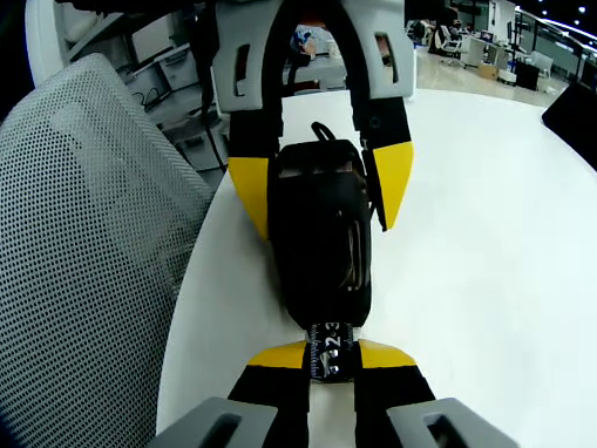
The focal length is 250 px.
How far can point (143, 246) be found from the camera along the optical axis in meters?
0.178

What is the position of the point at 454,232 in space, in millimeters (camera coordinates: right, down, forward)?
(118, 7, 163)

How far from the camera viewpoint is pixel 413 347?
0.117m

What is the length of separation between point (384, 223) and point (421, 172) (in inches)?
4.95

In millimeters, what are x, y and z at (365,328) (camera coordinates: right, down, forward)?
(38, 61, 132)

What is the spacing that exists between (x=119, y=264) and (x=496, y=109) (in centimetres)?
57.7

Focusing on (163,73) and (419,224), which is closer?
(419,224)

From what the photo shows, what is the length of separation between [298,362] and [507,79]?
4.829 m

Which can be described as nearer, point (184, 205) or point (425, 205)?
point (425, 205)

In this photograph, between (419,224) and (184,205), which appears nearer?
(419,224)

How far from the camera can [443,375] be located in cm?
10.0

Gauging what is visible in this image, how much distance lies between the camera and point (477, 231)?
159mm

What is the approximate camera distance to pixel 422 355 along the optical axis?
112mm

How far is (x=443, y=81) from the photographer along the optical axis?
99.41 inches

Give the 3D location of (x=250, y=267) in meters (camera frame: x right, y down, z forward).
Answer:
(-0.035, 0.032, 0.178)

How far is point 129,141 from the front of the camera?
0.179 metres

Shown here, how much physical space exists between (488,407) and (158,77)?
1595 mm

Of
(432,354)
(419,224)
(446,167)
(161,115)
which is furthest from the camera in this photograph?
(161,115)

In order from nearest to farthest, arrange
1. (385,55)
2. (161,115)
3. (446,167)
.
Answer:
(385,55)
(446,167)
(161,115)

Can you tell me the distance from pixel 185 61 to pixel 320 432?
139.3 cm

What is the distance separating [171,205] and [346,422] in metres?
0.219

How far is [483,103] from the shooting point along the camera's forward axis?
0.333m

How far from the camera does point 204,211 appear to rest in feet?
0.806
